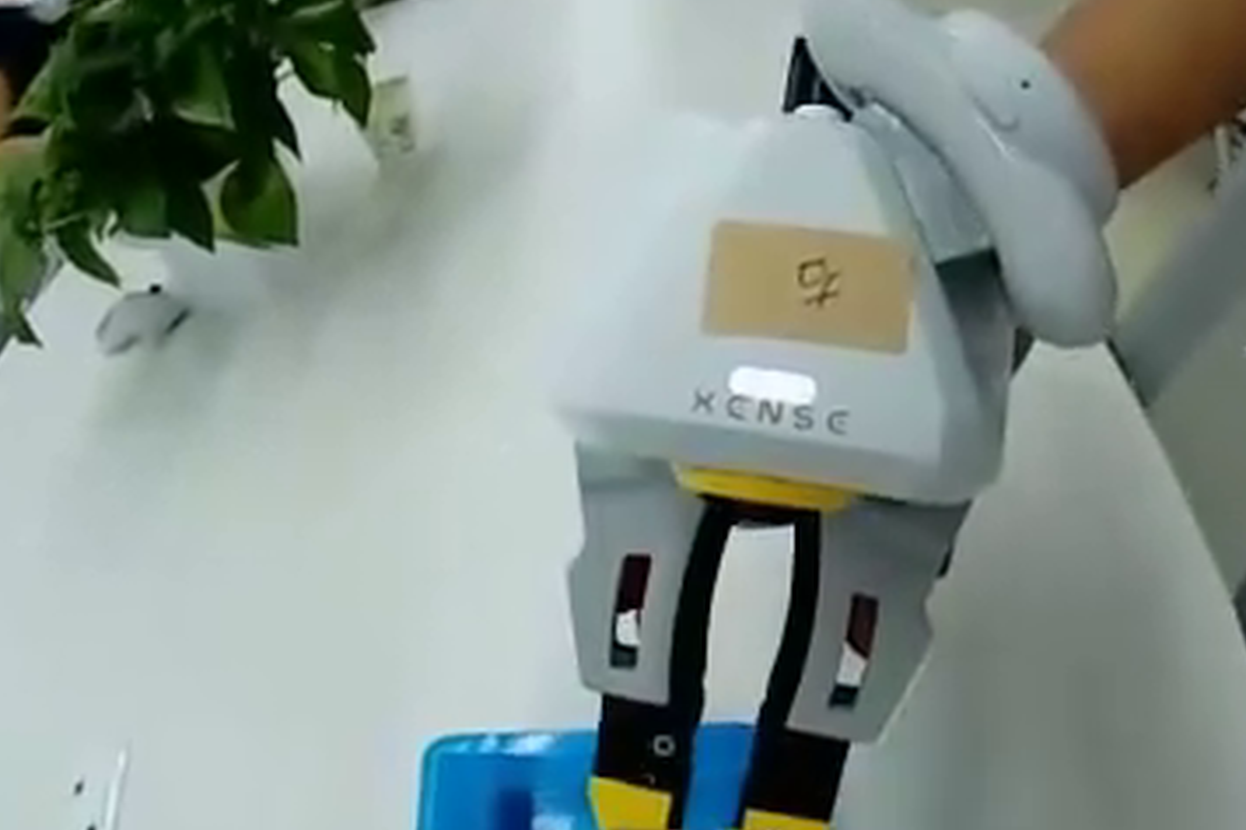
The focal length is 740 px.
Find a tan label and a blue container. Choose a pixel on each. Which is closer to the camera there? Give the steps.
Tan label: pixel (778, 285), depth ~ 9.0 cm
Blue container: pixel (498, 796), depth ~ 26.7 cm
Comparison: 9.0 < 26.7
Answer: tan label
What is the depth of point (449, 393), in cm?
42.0
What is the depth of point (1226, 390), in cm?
32.7
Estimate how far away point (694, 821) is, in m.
0.258
